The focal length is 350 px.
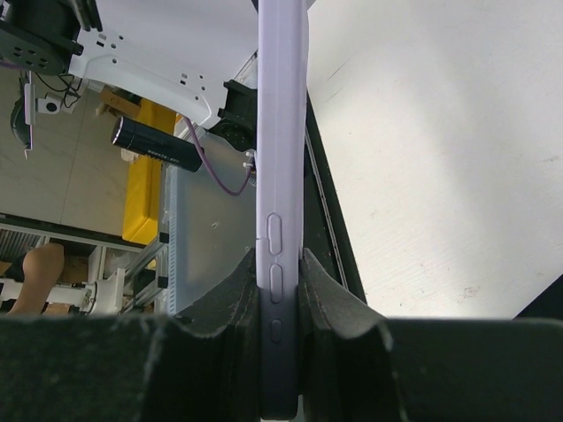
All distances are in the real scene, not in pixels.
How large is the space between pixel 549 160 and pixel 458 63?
0.159 meters

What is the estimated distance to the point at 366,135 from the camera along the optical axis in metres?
0.471

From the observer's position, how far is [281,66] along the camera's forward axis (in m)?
0.092

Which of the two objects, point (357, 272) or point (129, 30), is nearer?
point (357, 272)

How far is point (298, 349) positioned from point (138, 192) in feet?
8.629

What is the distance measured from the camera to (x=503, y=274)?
0.304 m

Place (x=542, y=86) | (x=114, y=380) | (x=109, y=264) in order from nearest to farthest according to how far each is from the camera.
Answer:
(x=114, y=380), (x=542, y=86), (x=109, y=264)

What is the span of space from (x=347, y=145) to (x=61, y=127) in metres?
2.703

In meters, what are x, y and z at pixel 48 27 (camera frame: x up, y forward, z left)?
(0.207, 0.389, 0.264)

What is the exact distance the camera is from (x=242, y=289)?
94mm

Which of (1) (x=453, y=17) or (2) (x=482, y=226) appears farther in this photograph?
(1) (x=453, y=17)

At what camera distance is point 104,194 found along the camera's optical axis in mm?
2581

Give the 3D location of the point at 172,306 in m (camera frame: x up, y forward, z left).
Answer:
(-0.220, 0.788, 0.251)

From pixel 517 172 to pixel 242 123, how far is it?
0.355 m

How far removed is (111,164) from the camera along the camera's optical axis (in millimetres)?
2674

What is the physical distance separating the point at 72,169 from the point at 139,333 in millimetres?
2894

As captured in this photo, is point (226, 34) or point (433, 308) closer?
point (433, 308)

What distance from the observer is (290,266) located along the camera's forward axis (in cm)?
9.5

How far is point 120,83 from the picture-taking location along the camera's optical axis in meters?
0.446

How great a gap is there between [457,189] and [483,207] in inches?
1.31

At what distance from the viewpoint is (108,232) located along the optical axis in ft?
8.282

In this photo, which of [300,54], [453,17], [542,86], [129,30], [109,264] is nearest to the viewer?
[300,54]

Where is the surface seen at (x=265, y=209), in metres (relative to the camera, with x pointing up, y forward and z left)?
(0.000, 0.094, 0.004)
